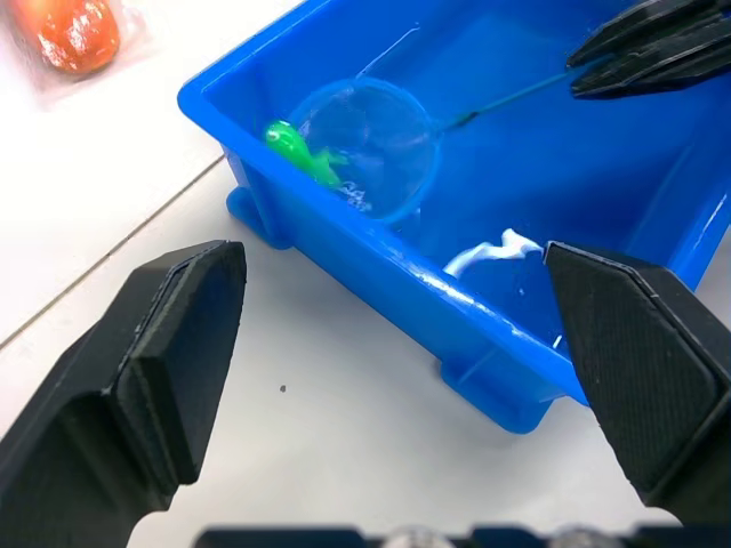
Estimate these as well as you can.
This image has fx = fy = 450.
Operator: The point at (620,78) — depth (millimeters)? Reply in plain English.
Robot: The point at (620,78) has a depth from the camera of 175 mm.
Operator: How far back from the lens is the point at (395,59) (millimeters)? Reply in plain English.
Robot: From the viewpoint of this photo, the point at (395,59) is 285 mm away.
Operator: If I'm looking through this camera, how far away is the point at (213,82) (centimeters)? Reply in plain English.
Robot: Seen from the camera, the point at (213,82) lies at a depth of 19.5 cm.
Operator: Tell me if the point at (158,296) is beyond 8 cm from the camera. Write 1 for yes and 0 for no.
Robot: 0
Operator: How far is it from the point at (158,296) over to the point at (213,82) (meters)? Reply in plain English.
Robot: As the crow flies, the point at (158,296) to the point at (213,82) is 0.160 m.
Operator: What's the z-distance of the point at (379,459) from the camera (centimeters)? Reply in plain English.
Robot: The distance from the camera to the point at (379,459) is 19.5 cm.
